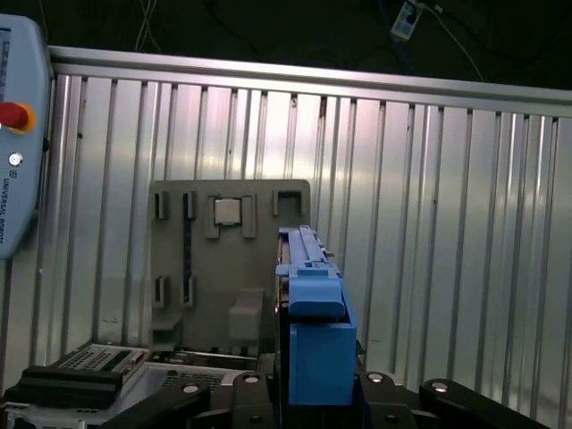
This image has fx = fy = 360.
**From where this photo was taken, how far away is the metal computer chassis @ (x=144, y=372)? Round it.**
0.39 meters

